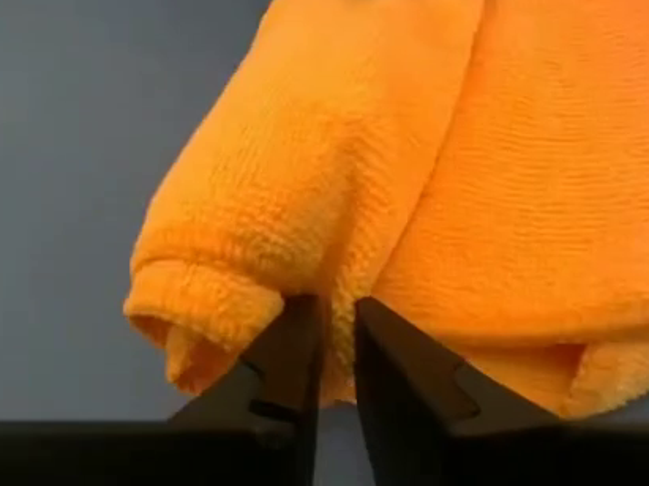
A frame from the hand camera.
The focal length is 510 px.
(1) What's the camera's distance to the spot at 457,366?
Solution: It's roughly 0.074 m from the lens.
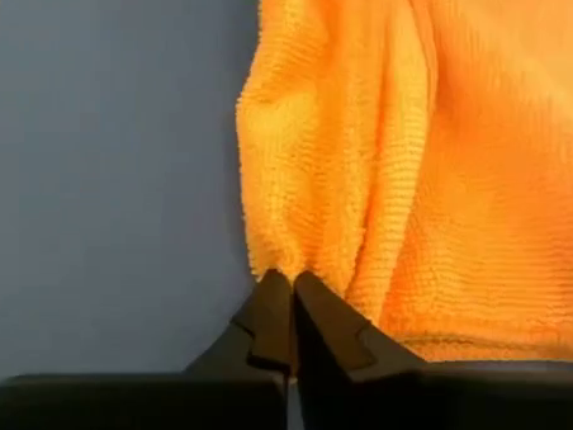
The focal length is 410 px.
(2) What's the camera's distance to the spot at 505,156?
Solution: It's roughly 0.136 m from the lens.
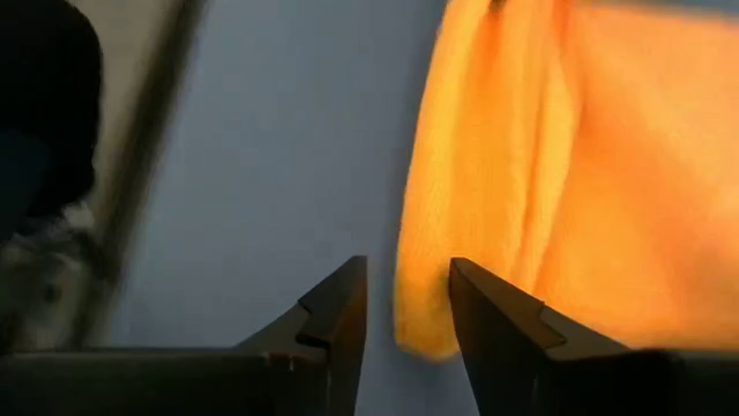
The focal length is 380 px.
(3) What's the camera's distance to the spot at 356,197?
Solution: It's roughly 0.152 m from the lens.
